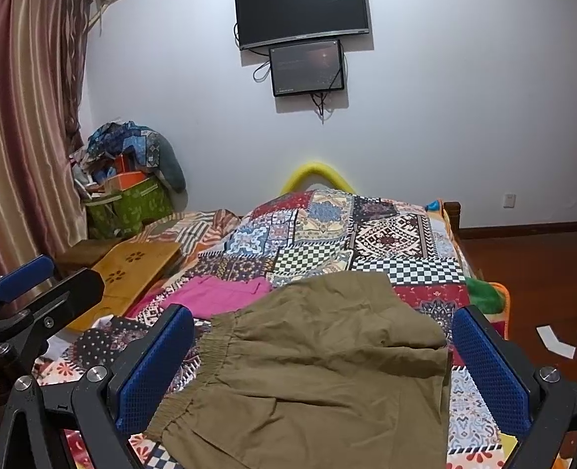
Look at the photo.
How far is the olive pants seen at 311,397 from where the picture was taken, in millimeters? The olive pants seen at 311,397 sits about 340 mm away.
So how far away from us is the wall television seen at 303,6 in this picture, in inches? Roughly 51.8 in from the viewpoint.
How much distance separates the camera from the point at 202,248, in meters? Estimated at 1.207 m.
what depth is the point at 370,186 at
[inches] It's 69.1 in away.
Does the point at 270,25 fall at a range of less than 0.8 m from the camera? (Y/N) N
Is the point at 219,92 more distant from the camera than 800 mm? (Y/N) Y
